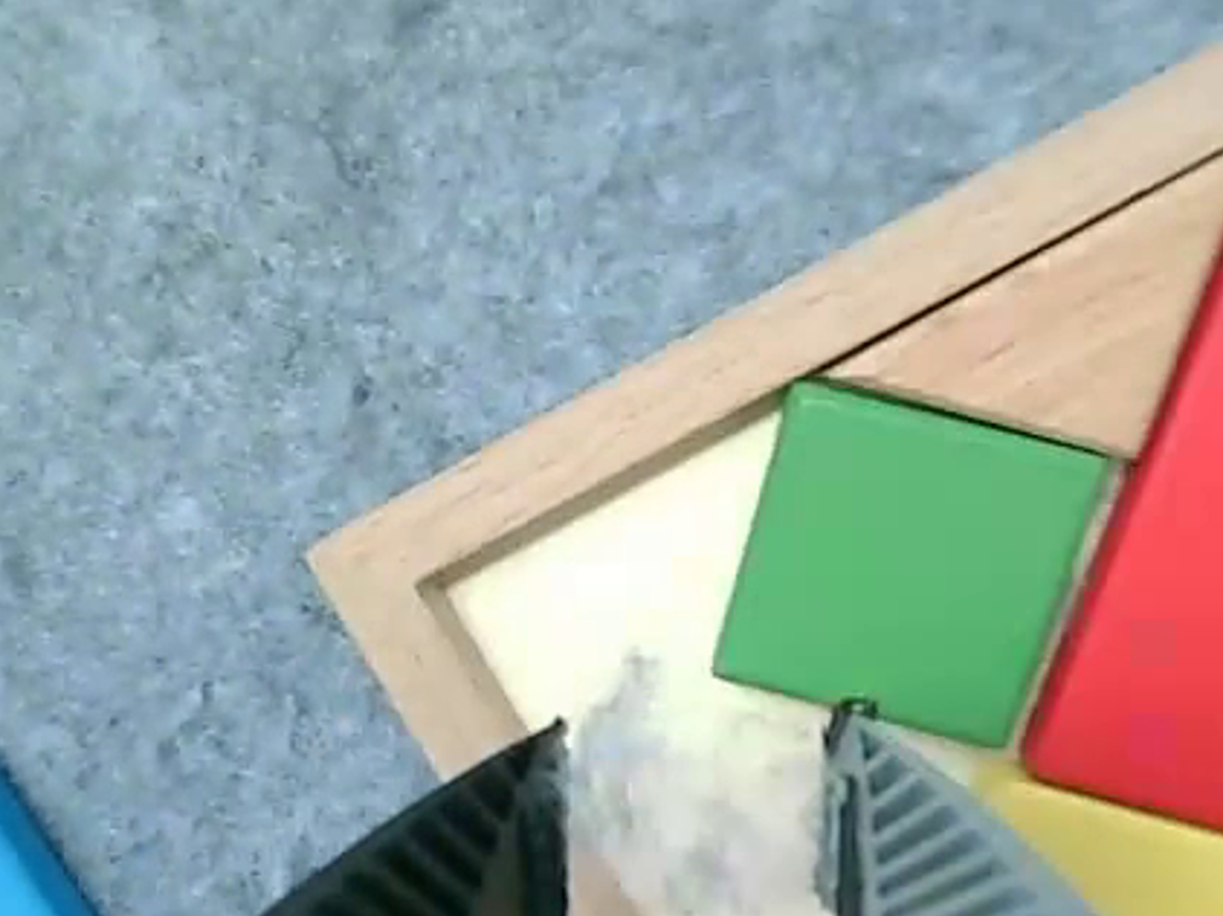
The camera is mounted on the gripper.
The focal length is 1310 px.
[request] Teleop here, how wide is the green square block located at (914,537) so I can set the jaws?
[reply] Something like 3.5 centimetres.
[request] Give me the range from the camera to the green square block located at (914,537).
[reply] Roughly 14.5 centimetres from the viewpoint.
